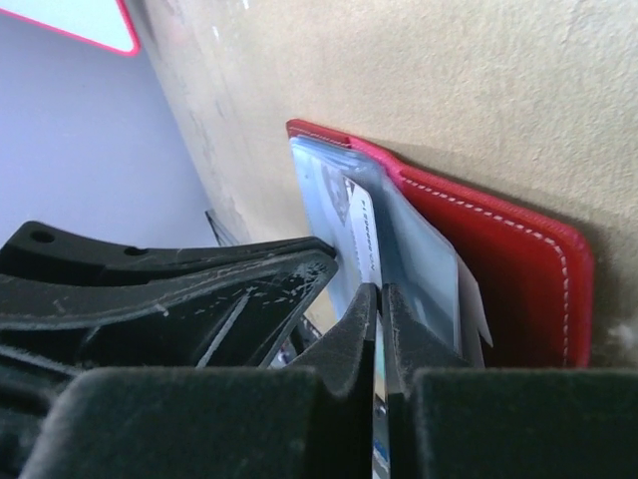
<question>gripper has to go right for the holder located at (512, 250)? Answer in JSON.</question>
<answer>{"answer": true}</answer>
